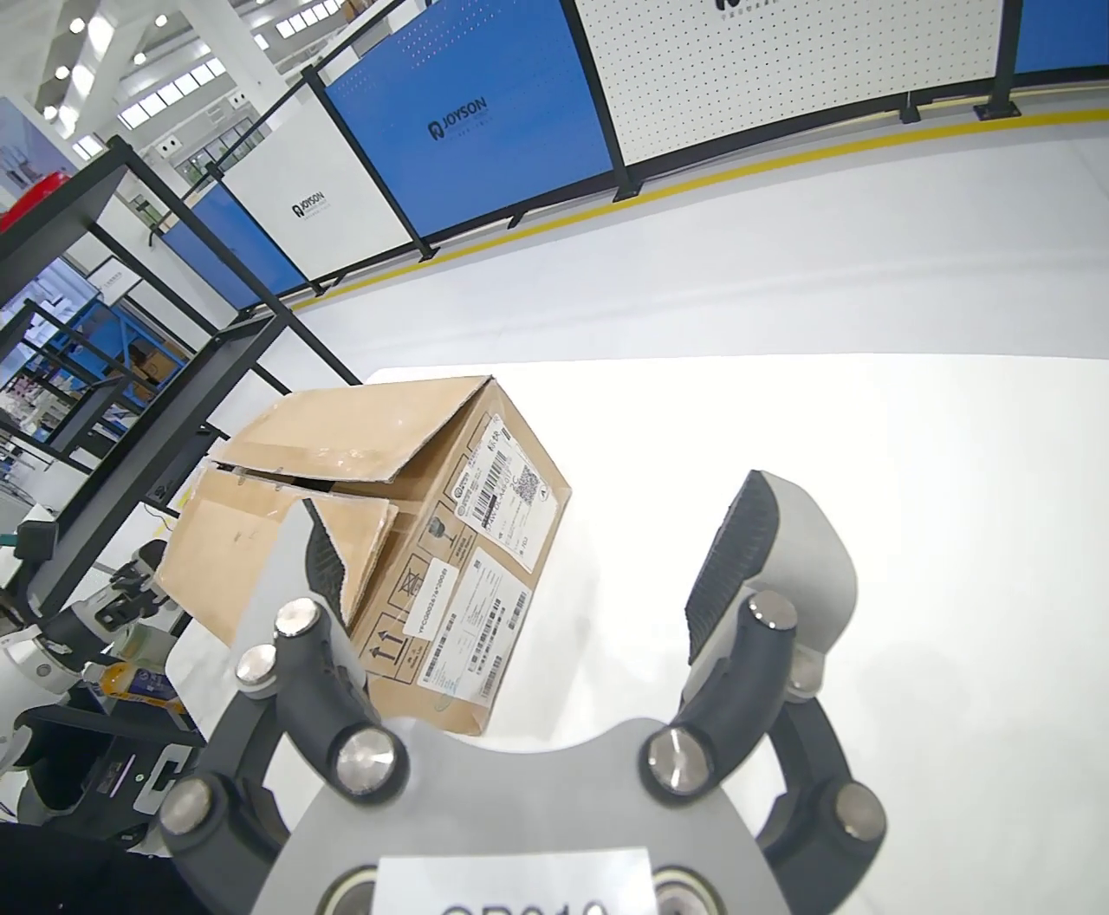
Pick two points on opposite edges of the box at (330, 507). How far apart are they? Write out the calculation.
Actual size ≈ 32.9 cm
Opposite edges: (216, 465), (536, 584)
Size in the image = √((536 − 216)² + (584 − 465)²) = 341 px
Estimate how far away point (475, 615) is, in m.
0.32
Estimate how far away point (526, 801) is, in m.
0.05
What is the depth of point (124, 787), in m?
0.94
